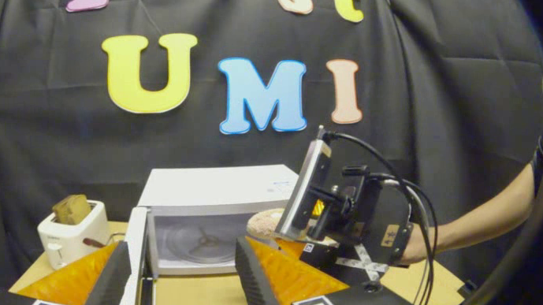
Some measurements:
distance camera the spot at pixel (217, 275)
599 millimeters.
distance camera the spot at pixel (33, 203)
614 millimeters.
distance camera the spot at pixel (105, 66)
674 millimeters.
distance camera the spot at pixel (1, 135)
505 millimeters.
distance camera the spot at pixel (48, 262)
440 millimeters.
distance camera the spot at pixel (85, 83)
651 millimeters.
